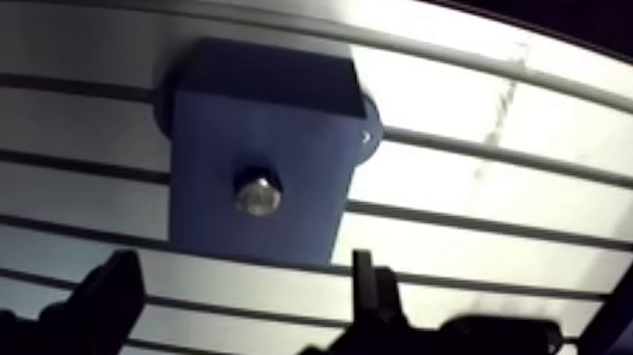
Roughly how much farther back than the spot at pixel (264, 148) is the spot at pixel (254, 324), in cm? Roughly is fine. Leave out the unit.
15
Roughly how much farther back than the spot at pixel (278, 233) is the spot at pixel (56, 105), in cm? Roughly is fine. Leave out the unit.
4
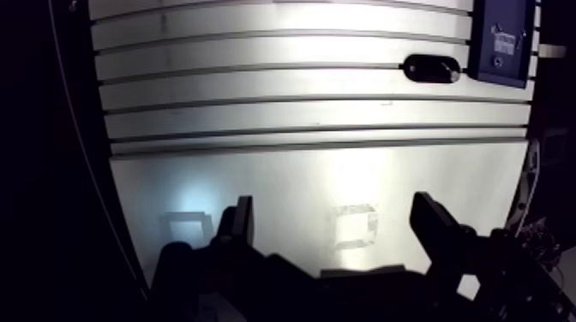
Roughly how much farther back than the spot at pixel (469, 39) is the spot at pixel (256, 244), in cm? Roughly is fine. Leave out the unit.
13
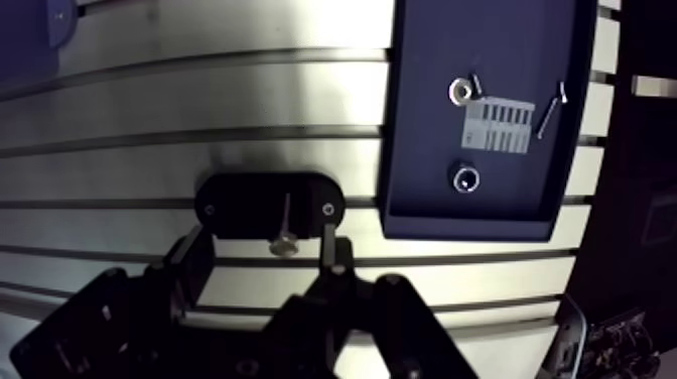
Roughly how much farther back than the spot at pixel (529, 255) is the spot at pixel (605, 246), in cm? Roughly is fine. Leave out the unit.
113
